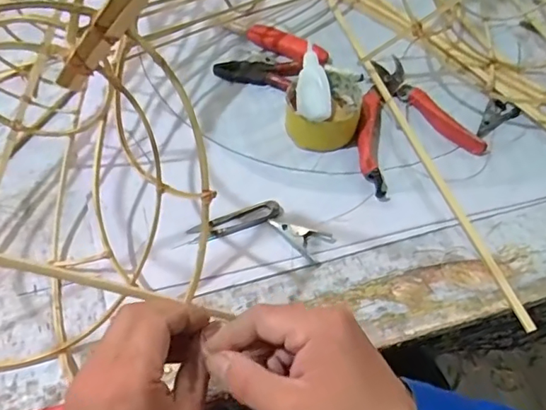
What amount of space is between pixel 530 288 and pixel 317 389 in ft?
0.982

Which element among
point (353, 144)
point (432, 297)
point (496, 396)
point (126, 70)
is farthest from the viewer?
point (496, 396)

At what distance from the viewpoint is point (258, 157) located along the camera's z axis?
0.556 m

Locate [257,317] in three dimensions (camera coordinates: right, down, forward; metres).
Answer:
(-0.009, 0.067, 0.306)

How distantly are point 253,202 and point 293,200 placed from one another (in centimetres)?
4.1

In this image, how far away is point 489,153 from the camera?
55.7 cm

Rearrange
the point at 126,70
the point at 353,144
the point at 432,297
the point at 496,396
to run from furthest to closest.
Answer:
the point at 496,396
the point at 126,70
the point at 353,144
the point at 432,297

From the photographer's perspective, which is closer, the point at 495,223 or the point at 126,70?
the point at 495,223

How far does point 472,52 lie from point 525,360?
0.791 m

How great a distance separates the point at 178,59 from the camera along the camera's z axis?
63.5 cm

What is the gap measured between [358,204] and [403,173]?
2.52 inches

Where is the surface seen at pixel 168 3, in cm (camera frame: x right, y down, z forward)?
(-13.6, -26.3, 67.5)

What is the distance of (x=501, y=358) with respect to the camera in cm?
113.9

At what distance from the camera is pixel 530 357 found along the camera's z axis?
1.137 metres

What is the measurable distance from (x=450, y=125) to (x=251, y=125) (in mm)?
218

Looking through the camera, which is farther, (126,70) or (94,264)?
(126,70)

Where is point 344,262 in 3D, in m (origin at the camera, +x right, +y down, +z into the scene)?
(0.069, 0.055, 0.496)

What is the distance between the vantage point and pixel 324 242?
19.66 inches

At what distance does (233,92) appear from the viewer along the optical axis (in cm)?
60.8

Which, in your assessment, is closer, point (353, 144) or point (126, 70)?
point (353, 144)

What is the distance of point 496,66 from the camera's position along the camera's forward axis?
61.8 centimetres

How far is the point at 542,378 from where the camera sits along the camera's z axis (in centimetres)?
112.9

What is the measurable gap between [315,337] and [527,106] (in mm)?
444
